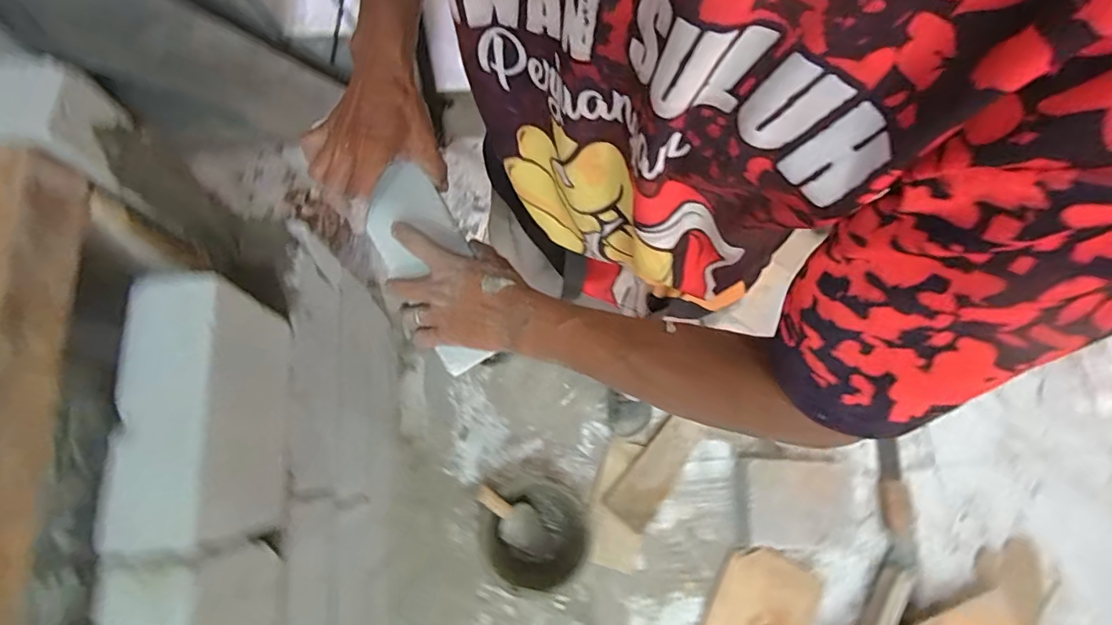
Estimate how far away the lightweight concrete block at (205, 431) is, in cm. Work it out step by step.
Edge pixels: (210, 272), (185, 553)
True span ≈ 29.9 cm
Span in the image = √((210 − 185)² + (553 − 272)²) = 282 px
Focal length ≈ 520 px
Distance from the camera = focal length × true span / span in the image = 520 × 29.9 / 282 = 55.1 cm
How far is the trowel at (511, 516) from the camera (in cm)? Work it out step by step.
Edge pixels: (475, 498), (543, 531)
True span ≈ 16.2 cm
Span in the image = √((543 − 475)² + (531 − 498)²) = 76 px
Distance from the camera = focal length × true span / span in the image = 520 × 16.2 / 76 = 110.8 cm
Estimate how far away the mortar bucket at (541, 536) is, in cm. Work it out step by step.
Edge pixels: (534, 483), (534, 591)
True span ≈ 23.5 cm
Span in the image = 591 − 483 = 108 px
Distance from the camera = focal length × true span / span in the image = 520 × 23.5 / 108 = 113.1 cm
